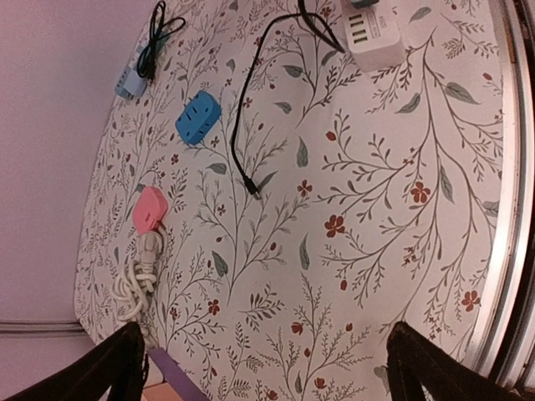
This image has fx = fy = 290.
Using column numbers that increase to the right, is the column of the white plug located at (374, 35) the bigger number compared with the blue plug located at (201, 113)?
Answer: yes
Scanning the photo from the right edge inward, does the white plug located at (374, 35) show up later than the blue plug located at (201, 113)?
Answer: no
Rebuilding this photo as paper cutout layers, should the white plug located at (374, 35) be placed in front of the blue plug located at (201, 113)?
Answer: yes
